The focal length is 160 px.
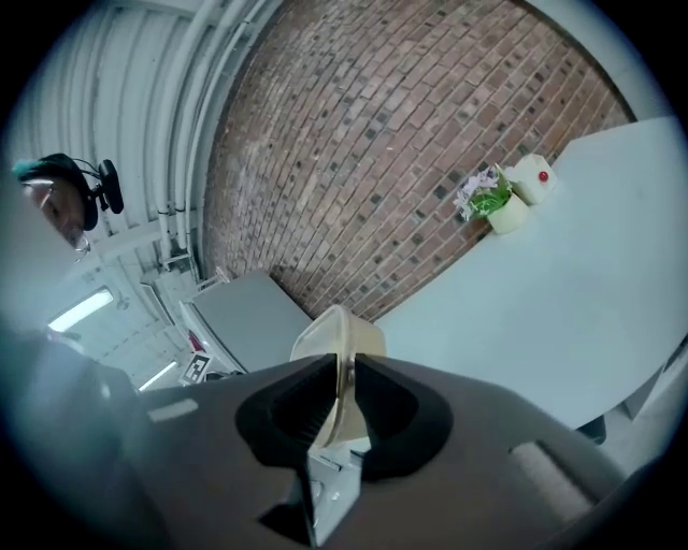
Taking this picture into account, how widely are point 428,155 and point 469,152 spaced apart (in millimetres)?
143

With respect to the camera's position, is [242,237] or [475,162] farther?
[242,237]

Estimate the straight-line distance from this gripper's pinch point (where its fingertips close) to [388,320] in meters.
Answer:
0.636

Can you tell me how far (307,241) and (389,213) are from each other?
43.7cm

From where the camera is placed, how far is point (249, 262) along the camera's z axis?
1.159 m

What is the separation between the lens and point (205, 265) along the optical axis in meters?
1.692

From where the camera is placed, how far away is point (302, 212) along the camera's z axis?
0.770 metres

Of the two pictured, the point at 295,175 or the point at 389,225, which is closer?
the point at 389,225

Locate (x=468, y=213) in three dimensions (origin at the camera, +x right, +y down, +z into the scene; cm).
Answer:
(37.6, -18.9, 40.5)

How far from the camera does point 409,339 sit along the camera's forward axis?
44.8cm

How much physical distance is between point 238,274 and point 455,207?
1.615m

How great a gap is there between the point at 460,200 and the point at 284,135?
0.830 metres

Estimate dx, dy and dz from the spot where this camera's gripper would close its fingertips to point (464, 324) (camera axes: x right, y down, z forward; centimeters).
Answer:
(27.2, 5.5, 19.4)

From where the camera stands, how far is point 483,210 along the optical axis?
1.157 feet

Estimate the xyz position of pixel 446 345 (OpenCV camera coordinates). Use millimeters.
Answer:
(225, 153, 306)

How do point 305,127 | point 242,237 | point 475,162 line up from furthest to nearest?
point 242,237 > point 305,127 > point 475,162

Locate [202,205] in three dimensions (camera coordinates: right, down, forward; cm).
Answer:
(-137.9, -68.3, 121.4)

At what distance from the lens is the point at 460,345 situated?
271 mm

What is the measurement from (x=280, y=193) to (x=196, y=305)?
71.0 centimetres

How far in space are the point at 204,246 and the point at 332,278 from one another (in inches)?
66.33

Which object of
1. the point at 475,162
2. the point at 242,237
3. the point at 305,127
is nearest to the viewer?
the point at 475,162

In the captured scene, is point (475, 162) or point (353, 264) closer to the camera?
point (475, 162)

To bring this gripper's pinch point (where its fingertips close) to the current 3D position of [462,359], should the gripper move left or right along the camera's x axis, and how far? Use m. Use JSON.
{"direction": "right", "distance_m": 0.226}

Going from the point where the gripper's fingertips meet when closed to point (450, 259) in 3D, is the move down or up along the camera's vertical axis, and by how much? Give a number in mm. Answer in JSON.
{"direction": "up", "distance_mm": 116}

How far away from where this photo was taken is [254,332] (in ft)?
2.397

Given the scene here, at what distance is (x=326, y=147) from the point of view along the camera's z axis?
1.920 ft

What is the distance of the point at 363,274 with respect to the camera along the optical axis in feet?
2.509
